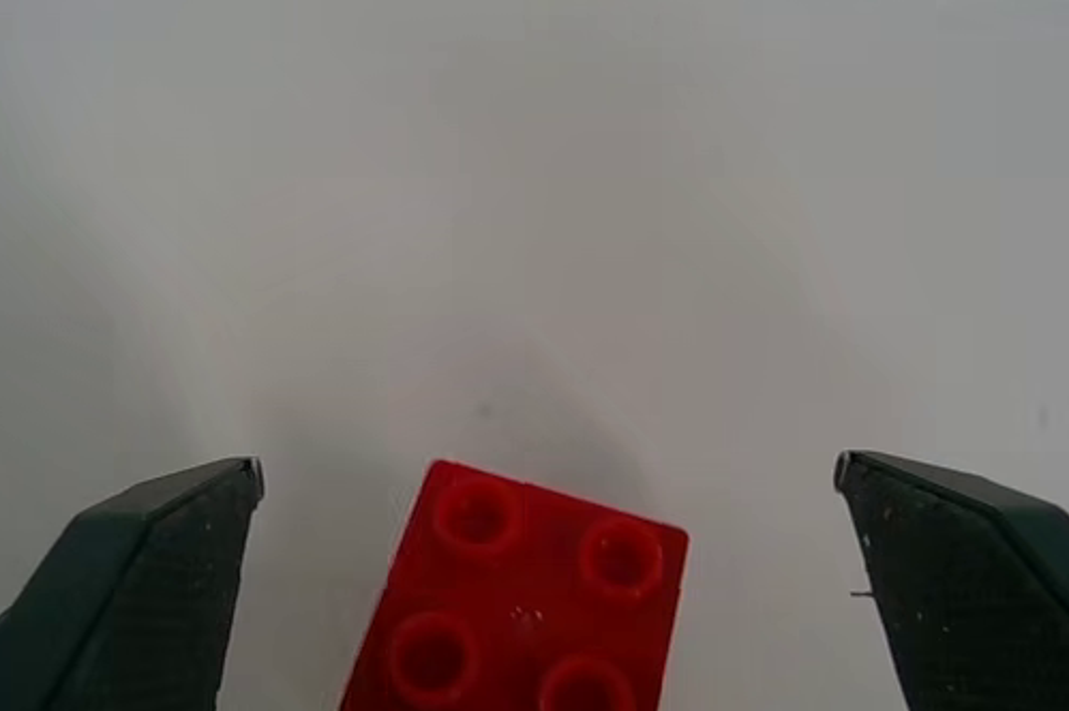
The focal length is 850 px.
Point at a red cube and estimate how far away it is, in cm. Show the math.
Location: (519, 641)
Opposite edges: (384, 588), (663, 674)
Size in pixels = √((663 − 384)² + (674 − 588)²) = 292 px
Actual size ≈ 3.4 cm
Depth = focal length × actual size / size in pixels = 850 × 3.4 / 292 = 9.9 cm
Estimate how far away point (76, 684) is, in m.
0.060
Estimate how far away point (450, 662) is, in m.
0.097
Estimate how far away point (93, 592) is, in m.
0.066
